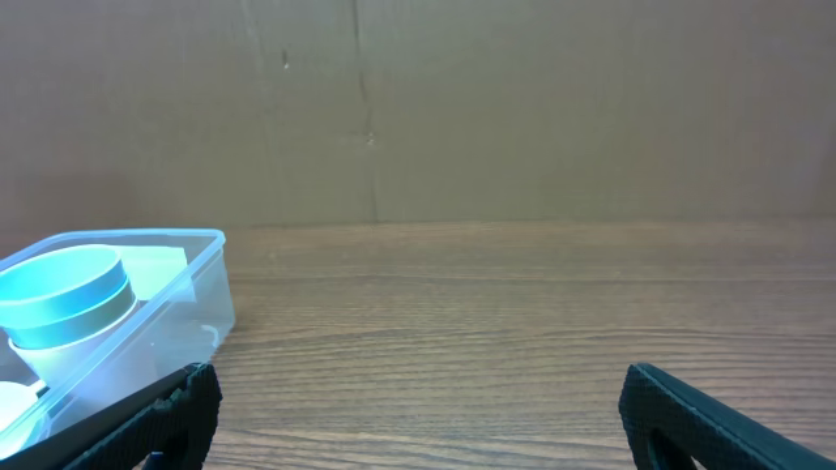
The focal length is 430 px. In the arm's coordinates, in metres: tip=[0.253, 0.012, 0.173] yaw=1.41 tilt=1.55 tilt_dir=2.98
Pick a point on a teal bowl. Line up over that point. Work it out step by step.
Teal bowl: pixel (65, 299)
Spot straight below the gripper: below the image
Offset right in the image ≈ -0.233 m
Offset up in the image ≈ 0.157 m
Image right, in the arm's axes = (cos(yaw), sin(yaw)) = (cos(1.41), sin(1.41)) = (0.160, 0.987)
Image up, in the arm's axes = (-sin(yaw), cos(yaw)) = (-0.987, 0.160)
Move = offset right × image right + offset up × image up = -0.233 × (0.160, 0.987) + 0.157 × (-0.987, 0.160) = (-0.192, -0.205) m
Target = tip + move = (0.253, 0.012) + (-0.192, -0.205) = (0.061, -0.193) m
Length of the move = √((-0.192)² + (-0.205)²) = 0.281 m
Lined up before the move (within 0.02 m)? 0.281 ≥ 0.02, so no
